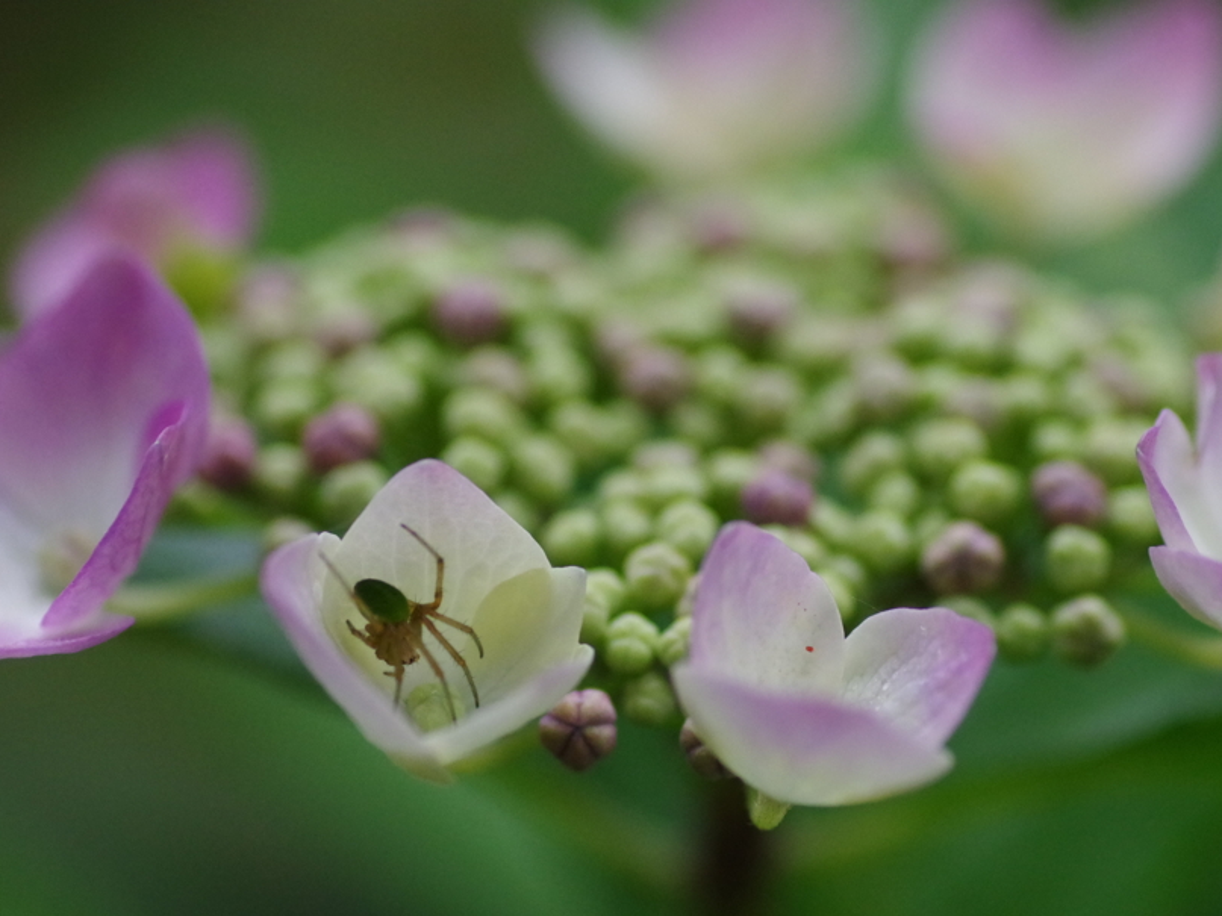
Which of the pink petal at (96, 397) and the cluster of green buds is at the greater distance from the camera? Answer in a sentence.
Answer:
Depth comparison of the pink petal at (96, 397) and the cluster of green buds: the farther is the cluster of green buds.
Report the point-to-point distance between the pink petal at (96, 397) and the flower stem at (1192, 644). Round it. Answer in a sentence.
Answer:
The straight-line distance between the pink petal at (96, 397) and the flower stem at (1192, 644) is 7 centimeters.
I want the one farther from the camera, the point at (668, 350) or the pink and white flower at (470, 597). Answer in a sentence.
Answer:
Looking at the point at (668, 350) and the pink and white flower at (470, 597), the one further back is the point at (668, 350).
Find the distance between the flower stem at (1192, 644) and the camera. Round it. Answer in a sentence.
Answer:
As far as I can tell, the flower stem at (1192, 644) is 13 centimeters from the camera.
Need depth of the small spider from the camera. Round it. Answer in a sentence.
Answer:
Looking through the camera, the small spider is about 12 centimeters away.
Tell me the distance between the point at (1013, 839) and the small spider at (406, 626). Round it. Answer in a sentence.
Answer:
The 3D distance between the point at (1013, 839) and the small spider at (406, 626) comes to 10 centimeters.
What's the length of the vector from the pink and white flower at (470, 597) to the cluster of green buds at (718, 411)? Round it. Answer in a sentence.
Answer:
distance from the pink and white flower at (470, 597) to the cluster of green buds at (718, 411) is roughly 4 centimeters
